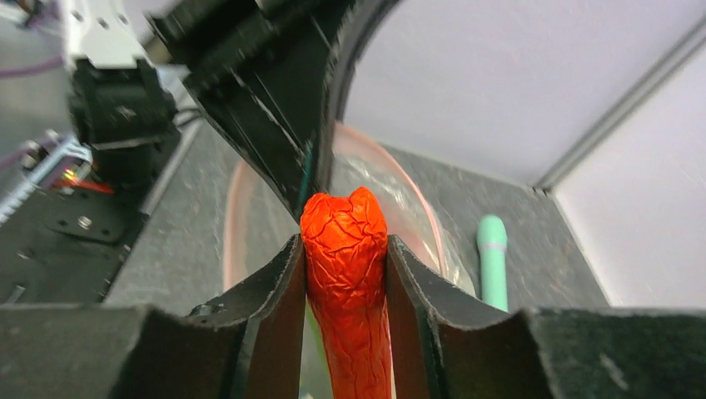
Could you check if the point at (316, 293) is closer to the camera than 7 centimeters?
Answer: No
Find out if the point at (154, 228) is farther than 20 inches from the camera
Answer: No
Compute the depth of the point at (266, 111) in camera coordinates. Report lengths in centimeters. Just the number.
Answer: 15.8
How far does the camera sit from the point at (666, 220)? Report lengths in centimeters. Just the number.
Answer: 57.3
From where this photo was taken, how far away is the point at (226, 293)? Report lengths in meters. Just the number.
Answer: 0.085
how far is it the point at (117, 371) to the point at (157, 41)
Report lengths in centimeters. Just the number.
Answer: 13.5
